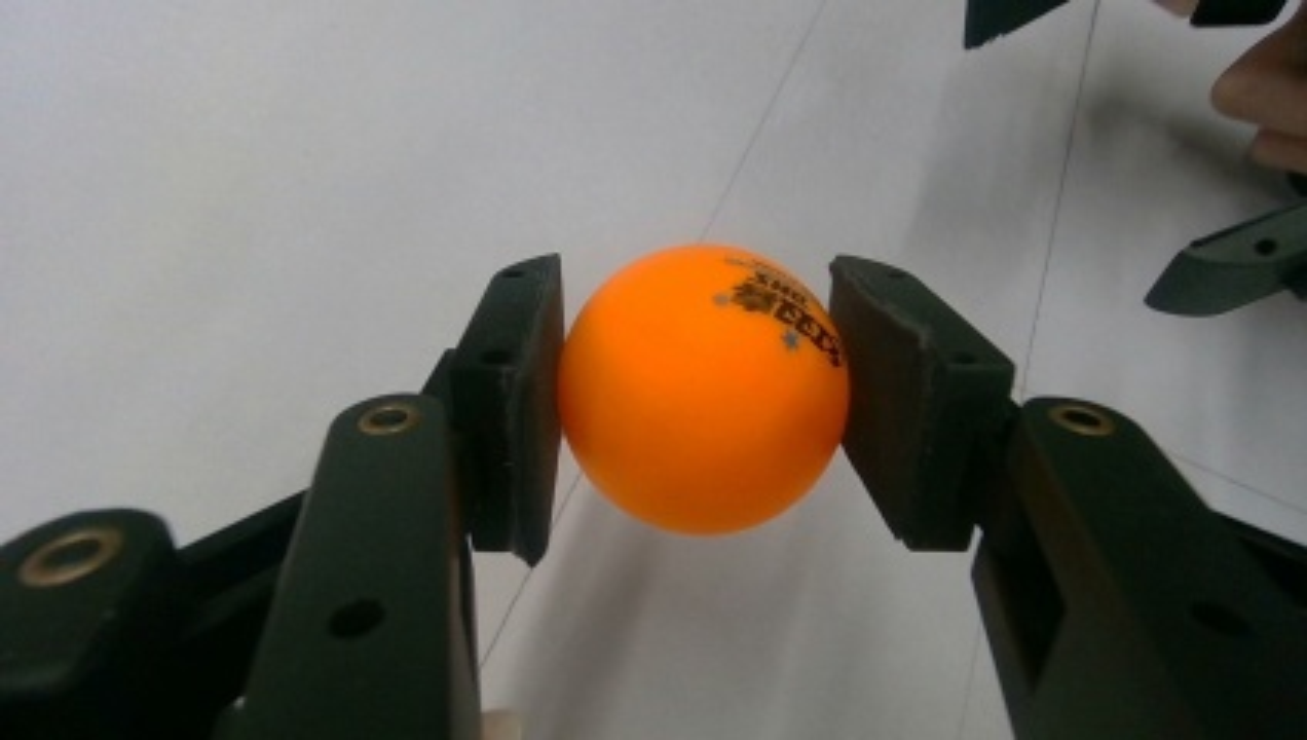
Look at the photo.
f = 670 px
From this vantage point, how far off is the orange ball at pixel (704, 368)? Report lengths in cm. 8.1 centimeters
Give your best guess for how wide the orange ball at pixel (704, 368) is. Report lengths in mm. 39 millimeters
